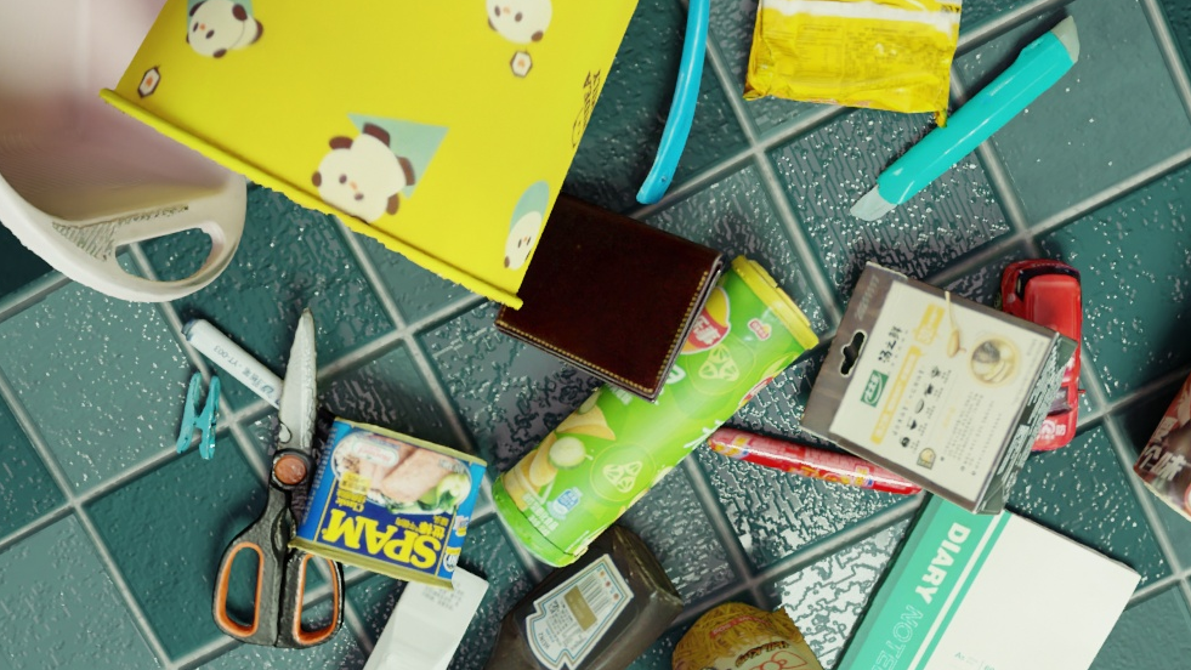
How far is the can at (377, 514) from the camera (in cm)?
68.4
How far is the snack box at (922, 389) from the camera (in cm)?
67.0
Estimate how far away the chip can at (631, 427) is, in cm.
68.2
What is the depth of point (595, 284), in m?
0.652
